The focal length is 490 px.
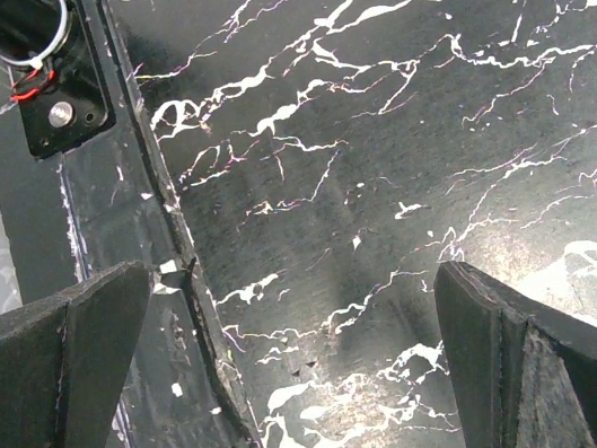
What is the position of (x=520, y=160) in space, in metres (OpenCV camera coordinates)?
(0.125, -0.036, 0.269)

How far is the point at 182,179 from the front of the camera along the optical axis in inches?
12.92

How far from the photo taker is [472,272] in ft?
0.412

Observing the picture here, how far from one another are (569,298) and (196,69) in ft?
0.898

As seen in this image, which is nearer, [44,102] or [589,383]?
[589,383]

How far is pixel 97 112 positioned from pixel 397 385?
27.4cm

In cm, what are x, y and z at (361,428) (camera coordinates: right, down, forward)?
(3.5, 11.2, 26.9)

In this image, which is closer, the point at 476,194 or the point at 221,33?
the point at 476,194

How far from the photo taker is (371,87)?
30.2cm

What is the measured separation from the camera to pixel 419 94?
293mm

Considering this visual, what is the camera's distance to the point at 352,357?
0.277 meters

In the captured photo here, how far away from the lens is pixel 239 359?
0.296 m

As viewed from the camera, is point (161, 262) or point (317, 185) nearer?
point (317, 185)

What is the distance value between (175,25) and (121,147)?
9.6 cm

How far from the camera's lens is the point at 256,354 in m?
0.293

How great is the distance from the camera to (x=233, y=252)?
309 mm

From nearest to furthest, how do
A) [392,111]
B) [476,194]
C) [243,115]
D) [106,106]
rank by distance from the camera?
[476,194] < [392,111] < [243,115] < [106,106]

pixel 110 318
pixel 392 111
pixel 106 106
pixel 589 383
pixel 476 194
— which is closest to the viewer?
pixel 589 383

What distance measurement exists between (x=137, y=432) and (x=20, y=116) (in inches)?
9.76

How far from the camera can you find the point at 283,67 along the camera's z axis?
322mm

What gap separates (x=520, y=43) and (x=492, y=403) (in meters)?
0.246

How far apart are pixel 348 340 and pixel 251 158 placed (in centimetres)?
12.9

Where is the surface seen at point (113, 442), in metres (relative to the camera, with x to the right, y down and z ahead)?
(-0.113, 0.134, 0.305)
